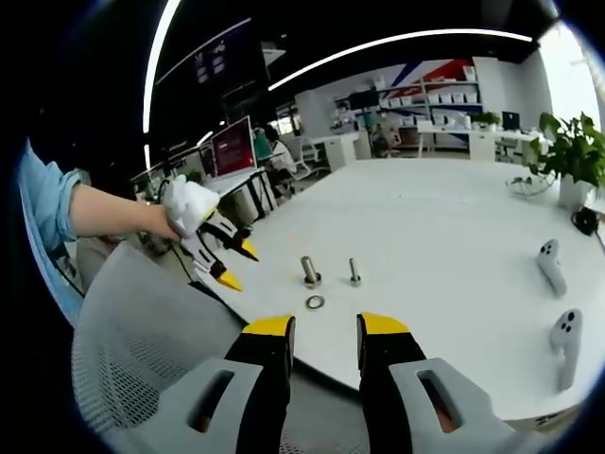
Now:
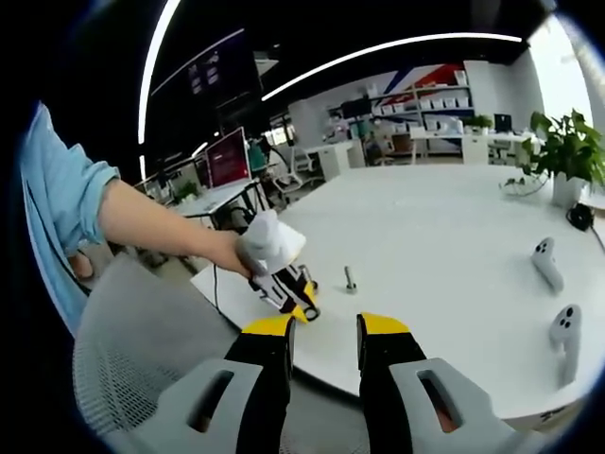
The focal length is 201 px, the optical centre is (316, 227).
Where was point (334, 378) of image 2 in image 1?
[335, 371]
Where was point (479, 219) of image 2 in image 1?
[485, 216]
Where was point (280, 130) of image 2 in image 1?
[286, 119]
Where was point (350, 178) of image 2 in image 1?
[356, 169]
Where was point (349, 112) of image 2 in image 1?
[356, 103]
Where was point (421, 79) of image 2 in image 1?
[429, 73]
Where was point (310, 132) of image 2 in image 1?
[317, 123]
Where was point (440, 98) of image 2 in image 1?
[448, 93]
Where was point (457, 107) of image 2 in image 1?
[465, 102]
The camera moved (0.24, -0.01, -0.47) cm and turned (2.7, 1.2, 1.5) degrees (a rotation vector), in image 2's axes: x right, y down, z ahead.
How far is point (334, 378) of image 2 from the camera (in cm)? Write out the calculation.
Match in image 1: (335, 371)
Lens distortion: too large to triangulate
Estimated depth: about 21.8 cm
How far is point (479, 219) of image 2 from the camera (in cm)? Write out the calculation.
Match in image 1: (485, 216)
Lens distortion: too large to triangulate
Estimated depth: about 42.5 cm
